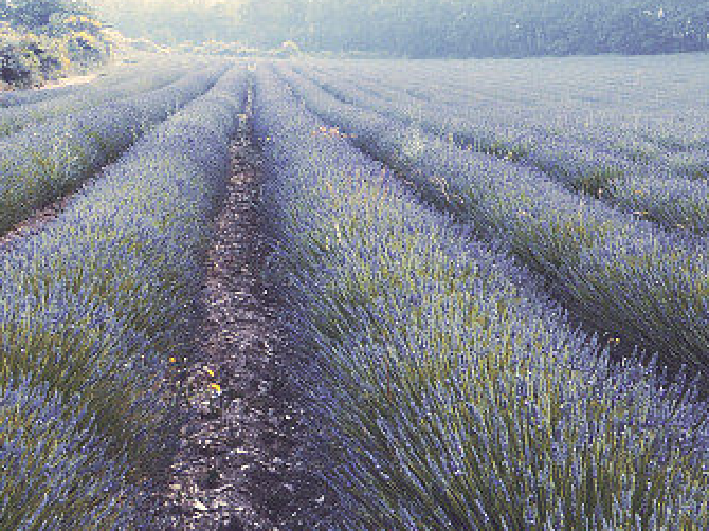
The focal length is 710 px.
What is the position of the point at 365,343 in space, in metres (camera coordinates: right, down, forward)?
(0.05, 0.26, 2.41)

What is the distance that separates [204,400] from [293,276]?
93 centimetres

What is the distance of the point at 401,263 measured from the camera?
2886mm

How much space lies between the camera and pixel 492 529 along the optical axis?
1.41m

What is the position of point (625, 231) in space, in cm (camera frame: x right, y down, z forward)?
(142, -18, 355)

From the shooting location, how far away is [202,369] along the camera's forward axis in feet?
10.9

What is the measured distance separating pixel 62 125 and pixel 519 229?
243 inches

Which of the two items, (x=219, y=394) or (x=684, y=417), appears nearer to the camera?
(x=684, y=417)

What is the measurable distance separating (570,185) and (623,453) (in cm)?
497

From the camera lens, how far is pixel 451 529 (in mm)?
1472

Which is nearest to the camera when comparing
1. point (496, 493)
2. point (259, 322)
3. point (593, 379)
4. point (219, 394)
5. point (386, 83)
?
point (496, 493)

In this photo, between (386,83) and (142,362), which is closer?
(142,362)

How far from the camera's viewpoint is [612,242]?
10.9 feet

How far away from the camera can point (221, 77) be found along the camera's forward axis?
2592 cm

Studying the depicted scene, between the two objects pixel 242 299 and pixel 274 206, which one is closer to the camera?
pixel 242 299

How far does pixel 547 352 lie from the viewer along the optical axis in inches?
83.2

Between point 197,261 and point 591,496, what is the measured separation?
3.35m

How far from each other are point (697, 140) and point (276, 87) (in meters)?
14.5

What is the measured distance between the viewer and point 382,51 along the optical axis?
7270cm

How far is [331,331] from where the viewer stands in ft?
9.54

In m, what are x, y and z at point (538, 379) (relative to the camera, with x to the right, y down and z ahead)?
(0.50, 0.30, 1.86)

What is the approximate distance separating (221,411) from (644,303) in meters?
1.81

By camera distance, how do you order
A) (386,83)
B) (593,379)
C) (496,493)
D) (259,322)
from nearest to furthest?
(496,493) < (593,379) < (259,322) < (386,83)
